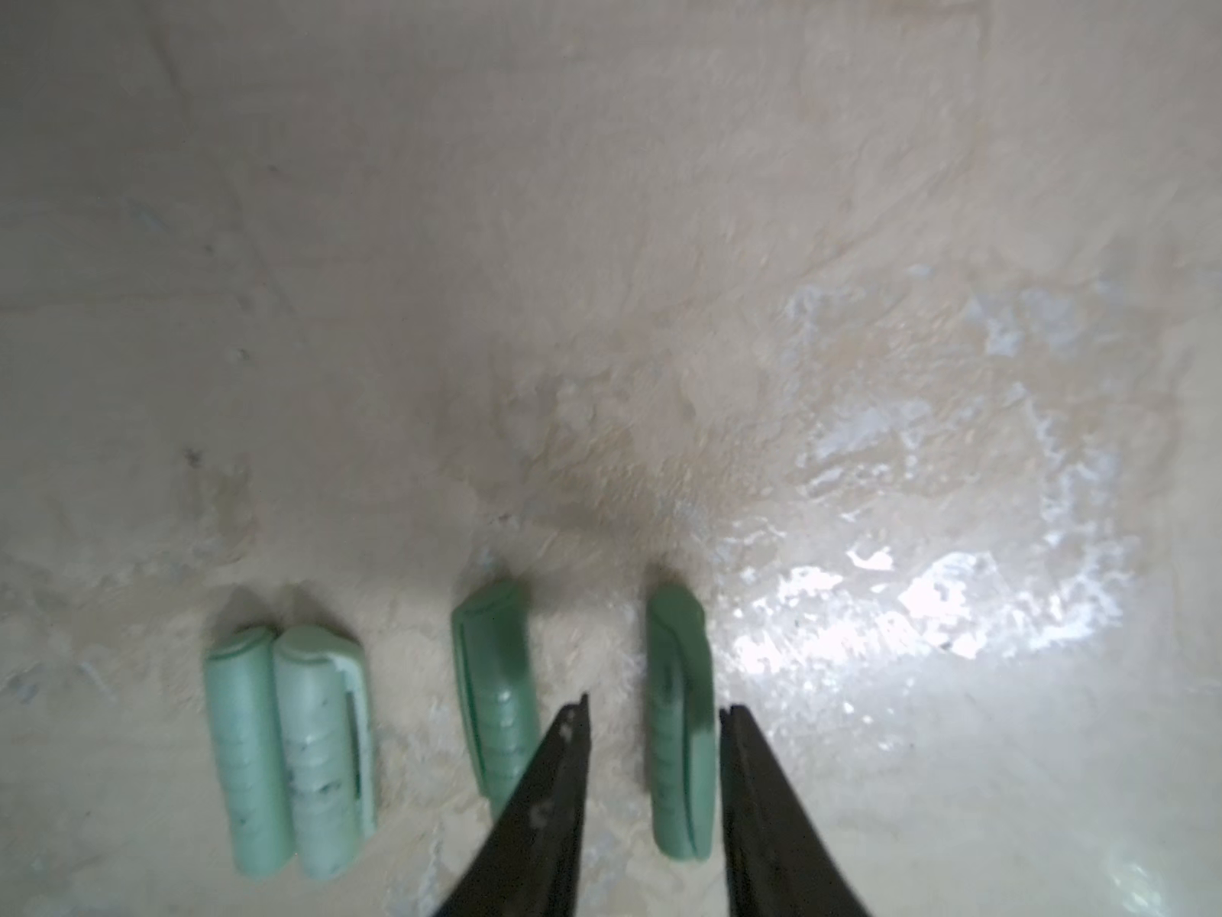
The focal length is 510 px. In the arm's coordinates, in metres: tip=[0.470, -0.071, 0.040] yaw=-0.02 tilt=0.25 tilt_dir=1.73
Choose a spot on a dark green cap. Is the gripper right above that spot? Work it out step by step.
Dark green cap: pixel (680, 762)
Spot straight below the gripper: (652, 691)
Offset right in the image: about 0.005 m
Offset up in the image: about -0.015 m
Image right, in the arm's axes = (cos(yaw), sin(yaw)) = (cos(-0.02), sin(-0.02)) = (1.000, -0.020)
Image up, in the arm's axes = (-sin(yaw), cos(yaw)) = (0.020, 1.000)
Move = offset right * image right + offset up * image up = 0.005 * (1.000, -0.020) + (-0.015) * (0.020, 1.000) = (0.005, -0.015) m
Goal = tip + move = (0.470, -0.071) + (0.005, -0.015) = (0.475, -0.086) m
Distance to move = sqrt(0.005^2 + (-0.015)^2) = 0.016 m
Lined up (within 0.02 m)? 0.016 < 0.02, so yes
